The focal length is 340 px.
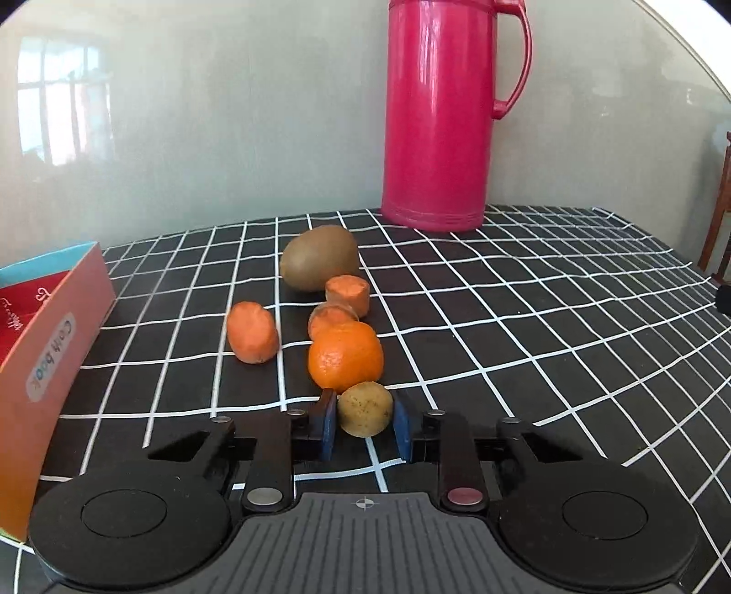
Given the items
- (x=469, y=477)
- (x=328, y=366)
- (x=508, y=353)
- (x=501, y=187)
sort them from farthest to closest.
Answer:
(x=501, y=187), (x=508, y=353), (x=328, y=366), (x=469, y=477)

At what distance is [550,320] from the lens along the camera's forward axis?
0.241 m

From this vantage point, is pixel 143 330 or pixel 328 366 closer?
pixel 328 366

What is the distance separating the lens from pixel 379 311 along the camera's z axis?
24.7 centimetres

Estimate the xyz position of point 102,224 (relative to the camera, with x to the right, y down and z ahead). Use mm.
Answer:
(-380, -132, 373)

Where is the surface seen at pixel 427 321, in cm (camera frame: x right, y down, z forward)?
(4.4, 0.5, 23.8)

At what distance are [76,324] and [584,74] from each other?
2.560 ft

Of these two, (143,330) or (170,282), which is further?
(170,282)

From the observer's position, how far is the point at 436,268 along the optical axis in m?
0.304

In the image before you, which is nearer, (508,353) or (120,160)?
(508,353)

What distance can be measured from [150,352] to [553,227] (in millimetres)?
497

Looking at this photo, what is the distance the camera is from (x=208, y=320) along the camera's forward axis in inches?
9.20

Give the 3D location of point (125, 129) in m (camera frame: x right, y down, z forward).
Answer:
(-0.317, -0.246, 0.318)

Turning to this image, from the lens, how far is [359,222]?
397mm

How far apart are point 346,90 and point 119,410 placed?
42.7cm

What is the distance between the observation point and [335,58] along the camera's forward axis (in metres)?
0.344

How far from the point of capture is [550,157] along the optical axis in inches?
19.06

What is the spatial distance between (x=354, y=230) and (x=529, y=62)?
0.966 ft

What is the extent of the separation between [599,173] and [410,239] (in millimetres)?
493

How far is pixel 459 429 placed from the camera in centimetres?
9.1

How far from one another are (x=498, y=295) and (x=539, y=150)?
0.380m

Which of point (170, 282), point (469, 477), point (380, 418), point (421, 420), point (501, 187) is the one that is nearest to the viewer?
point (469, 477)

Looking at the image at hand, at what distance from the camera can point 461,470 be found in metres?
0.071
